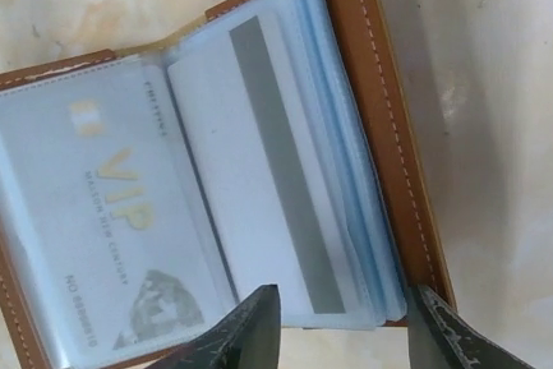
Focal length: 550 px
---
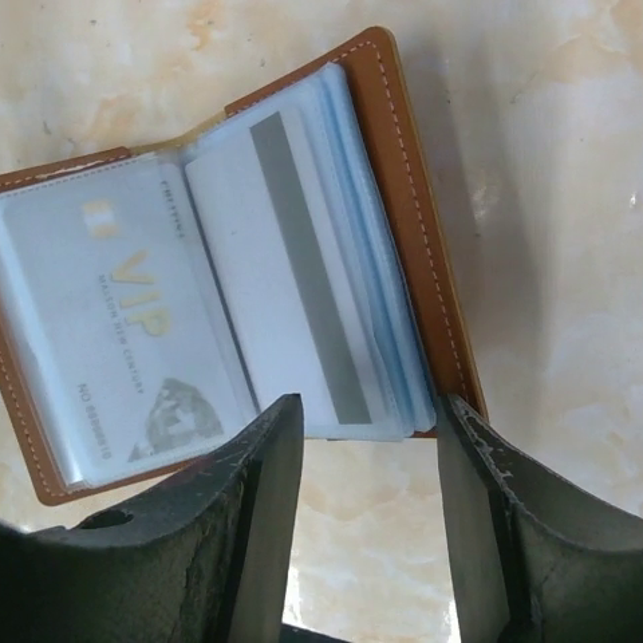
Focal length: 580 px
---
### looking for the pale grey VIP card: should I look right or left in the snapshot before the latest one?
Left.

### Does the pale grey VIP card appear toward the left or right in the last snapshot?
Left.

